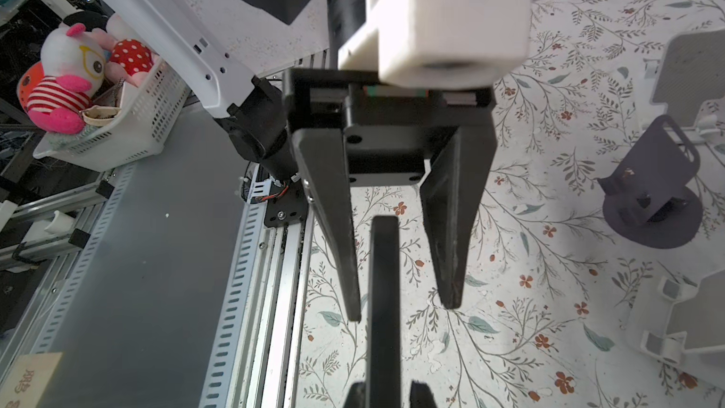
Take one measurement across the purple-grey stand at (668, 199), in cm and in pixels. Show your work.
Real size ≈ 10.3 cm
Endpoints: (624, 157), (698, 227)
Size in pixels = √((698 − 624)² + (227 − 157)²) = 102 px
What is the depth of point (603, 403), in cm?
27.1
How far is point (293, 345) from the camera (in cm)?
38.4
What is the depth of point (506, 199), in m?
0.390
